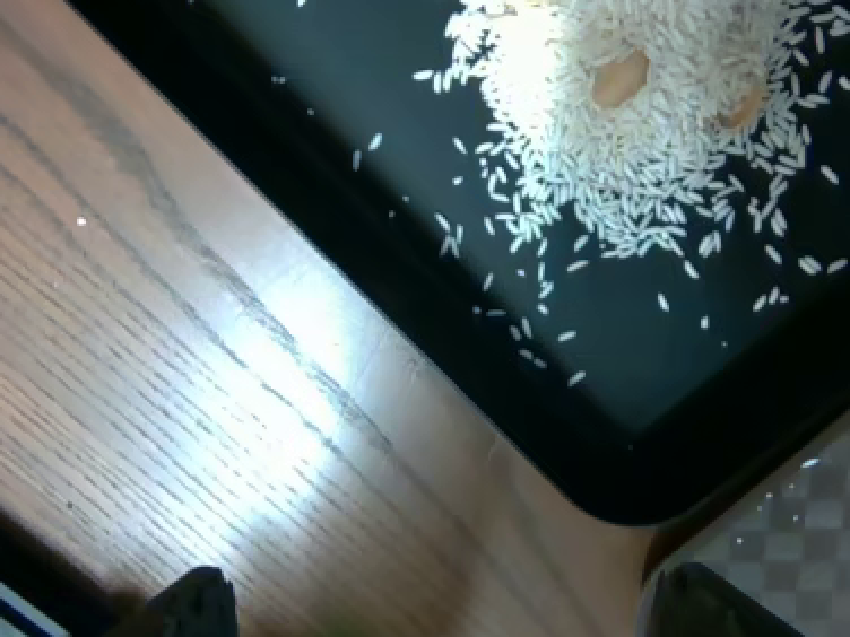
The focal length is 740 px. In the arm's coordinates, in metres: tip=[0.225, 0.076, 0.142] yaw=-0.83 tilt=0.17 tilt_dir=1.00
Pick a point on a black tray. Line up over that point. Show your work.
Black tray: pixel (697, 403)
Spot straight below the gripper: (458, 316)
Gap right in the picture ≈ 0.079 m
Gap up in the picture ≈ -0.028 m
Picture right, in the arm's axes = (cos(yaw), sin(yaw)) = (cos(-0.83), sin(-0.83)) = (0.675, -0.738)
Picture up, in the arm's axes = (-sin(yaw), cos(yaw)) = (0.738, 0.675)
Move = gap right × picture right + gap up × picture up = 0.079 × (0.675, -0.738) + (-0.028) × (0.738, 0.675) = (0.033, -0.077) m
Goal = tip + move = (0.225, 0.076) + (0.033, -0.077) = (0.258, -0.001) m
Length of the move = √(0.033² + (-0.077)²) = 0.084 m
Already lined up (within 0.02 m)? 0.084 ≥ 0.02, so no
